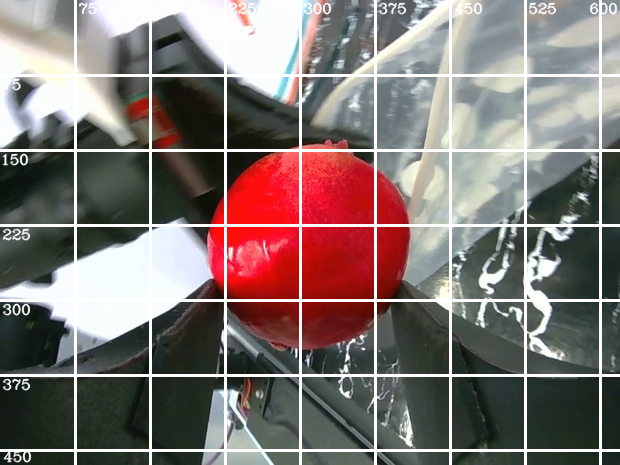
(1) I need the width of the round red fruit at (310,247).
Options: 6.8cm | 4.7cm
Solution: 6.8cm
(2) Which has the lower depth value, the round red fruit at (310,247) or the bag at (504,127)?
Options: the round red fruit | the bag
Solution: the round red fruit
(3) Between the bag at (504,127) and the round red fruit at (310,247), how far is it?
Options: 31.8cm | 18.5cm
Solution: 31.8cm
